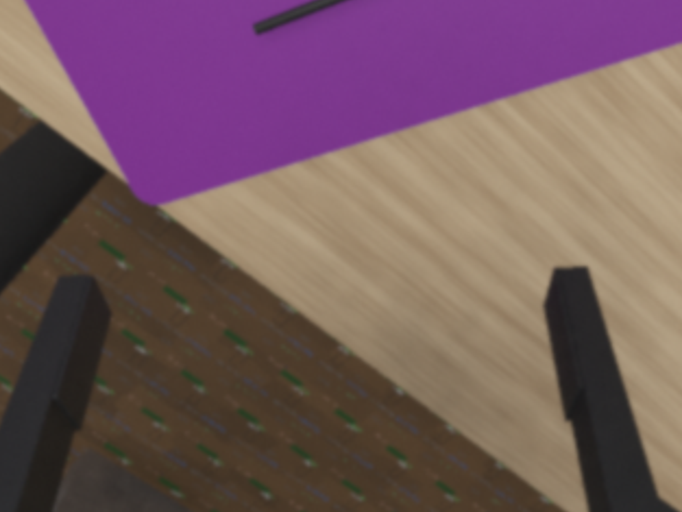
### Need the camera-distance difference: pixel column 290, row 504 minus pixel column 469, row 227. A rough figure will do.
Pixel column 290, row 504 sits 152 cm further back.

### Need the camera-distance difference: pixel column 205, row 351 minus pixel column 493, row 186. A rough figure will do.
Pixel column 205, row 351 sits 130 cm further back.

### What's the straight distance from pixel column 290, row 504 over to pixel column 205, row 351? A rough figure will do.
Looks like 48 cm.

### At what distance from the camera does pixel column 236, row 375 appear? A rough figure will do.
166 cm from the camera.

